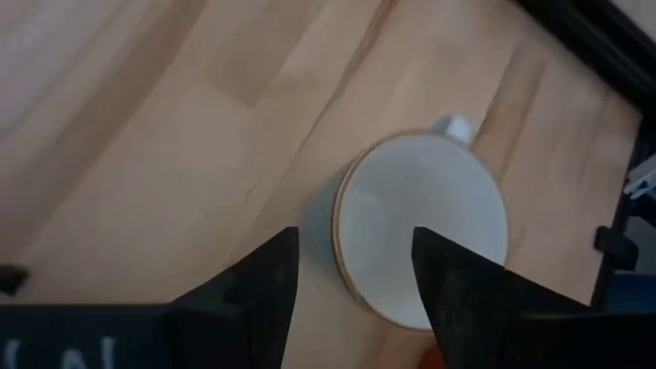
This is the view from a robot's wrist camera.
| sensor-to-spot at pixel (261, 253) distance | 8.5 centimeters |
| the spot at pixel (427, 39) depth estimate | 32.2 centimeters |
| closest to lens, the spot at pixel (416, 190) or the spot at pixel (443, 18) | The spot at pixel (416, 190) |
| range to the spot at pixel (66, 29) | 22.3 centimeters |
